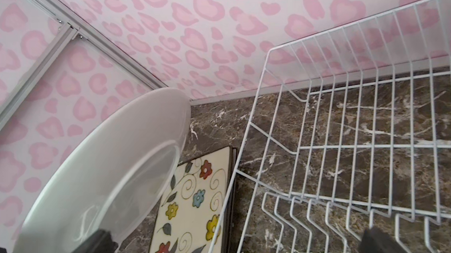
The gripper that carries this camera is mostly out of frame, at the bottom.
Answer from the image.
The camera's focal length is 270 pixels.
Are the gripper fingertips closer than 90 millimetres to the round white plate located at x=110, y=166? no
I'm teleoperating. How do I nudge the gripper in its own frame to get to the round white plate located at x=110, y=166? 94 millimetres left, then 50 millimetres down, then 94 millimetres forward
